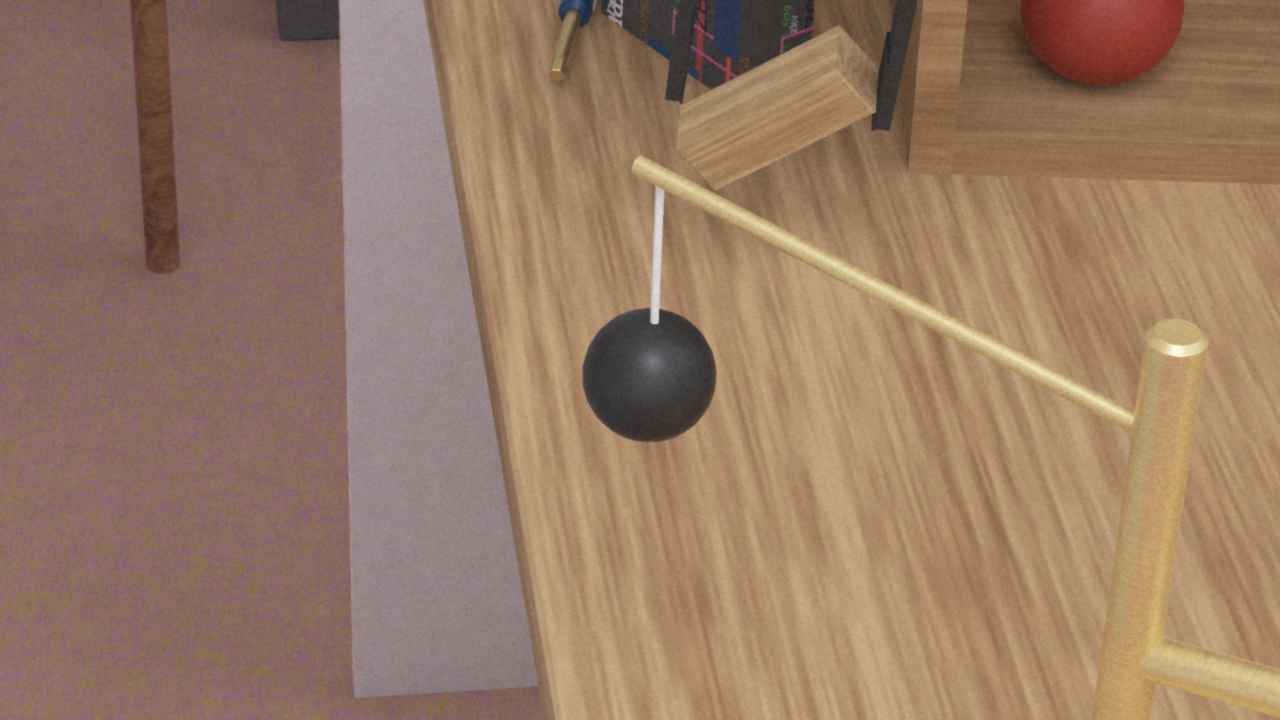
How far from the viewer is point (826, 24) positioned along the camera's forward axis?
150.9cm

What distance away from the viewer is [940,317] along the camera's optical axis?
0.965m

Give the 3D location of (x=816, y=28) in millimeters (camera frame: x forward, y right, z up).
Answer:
(1506, 76, 142)

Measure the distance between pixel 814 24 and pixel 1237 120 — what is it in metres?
0.194

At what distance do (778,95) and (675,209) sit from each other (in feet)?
0.398

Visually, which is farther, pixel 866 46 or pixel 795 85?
pixel 866 46

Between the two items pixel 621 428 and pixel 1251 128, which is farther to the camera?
pixel 1251 128

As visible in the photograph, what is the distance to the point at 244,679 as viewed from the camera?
2.463 metres

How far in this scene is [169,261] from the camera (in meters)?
2.866

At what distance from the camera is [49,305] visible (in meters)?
2.828

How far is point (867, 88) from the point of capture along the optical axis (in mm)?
1279

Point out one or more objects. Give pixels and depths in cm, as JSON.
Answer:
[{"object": "block", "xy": [777, 108], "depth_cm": 127.9}]

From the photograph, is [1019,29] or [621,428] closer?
[621,428]

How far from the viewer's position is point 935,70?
1.386 meters

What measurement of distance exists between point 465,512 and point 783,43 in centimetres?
96.5

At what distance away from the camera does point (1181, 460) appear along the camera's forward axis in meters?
0.940

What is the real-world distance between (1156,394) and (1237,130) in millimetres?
510

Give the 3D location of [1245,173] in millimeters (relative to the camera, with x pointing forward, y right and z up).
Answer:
(1413, 243, 75)
